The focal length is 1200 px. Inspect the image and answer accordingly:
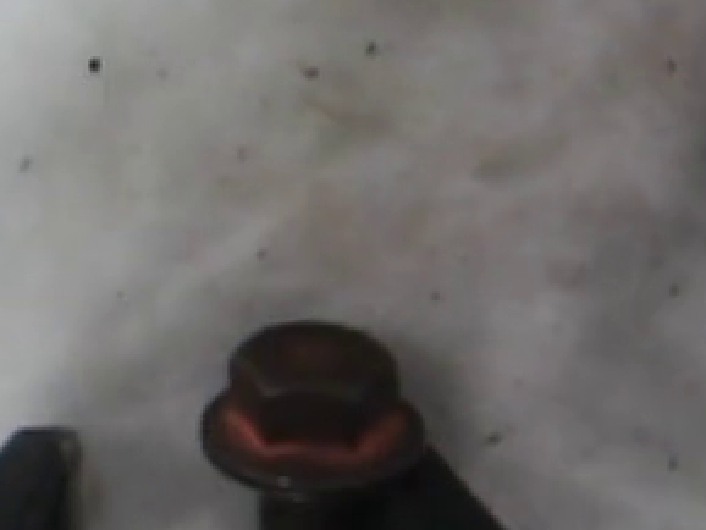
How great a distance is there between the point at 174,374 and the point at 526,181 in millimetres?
39

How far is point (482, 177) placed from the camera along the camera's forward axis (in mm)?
115

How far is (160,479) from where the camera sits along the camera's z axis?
0.125 meters

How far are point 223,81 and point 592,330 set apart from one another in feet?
0.140

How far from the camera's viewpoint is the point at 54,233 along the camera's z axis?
0.383ft

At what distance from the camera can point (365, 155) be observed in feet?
0.376

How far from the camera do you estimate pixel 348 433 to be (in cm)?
10.6

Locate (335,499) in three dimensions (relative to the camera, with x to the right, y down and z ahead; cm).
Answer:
(-0.2, 2.0, 10.7)

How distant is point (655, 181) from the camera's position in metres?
0.116

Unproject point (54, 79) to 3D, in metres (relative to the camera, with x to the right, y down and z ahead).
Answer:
(-0.028, -0.018, 0.112)

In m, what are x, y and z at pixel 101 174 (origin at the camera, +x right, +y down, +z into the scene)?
(-0.024, -0.009, 0.115)

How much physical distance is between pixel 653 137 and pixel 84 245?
0.179 ft

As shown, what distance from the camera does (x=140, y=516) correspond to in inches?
4.98

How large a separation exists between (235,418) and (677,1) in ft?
0.177

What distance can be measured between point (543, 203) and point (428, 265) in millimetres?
12

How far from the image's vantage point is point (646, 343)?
12.1 centimetres

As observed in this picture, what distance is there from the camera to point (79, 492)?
102mm

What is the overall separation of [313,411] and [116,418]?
27mm
